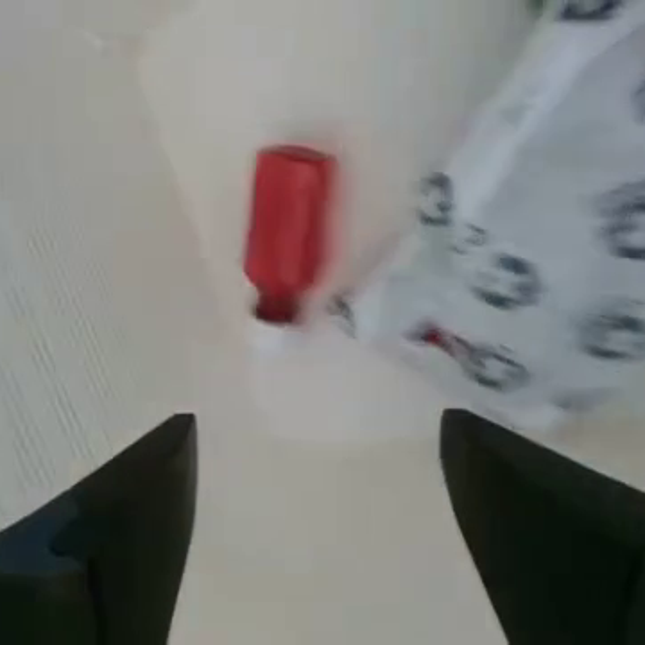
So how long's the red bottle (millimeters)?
103 mm
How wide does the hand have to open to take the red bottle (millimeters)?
42 mm
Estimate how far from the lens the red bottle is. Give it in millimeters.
290 mm
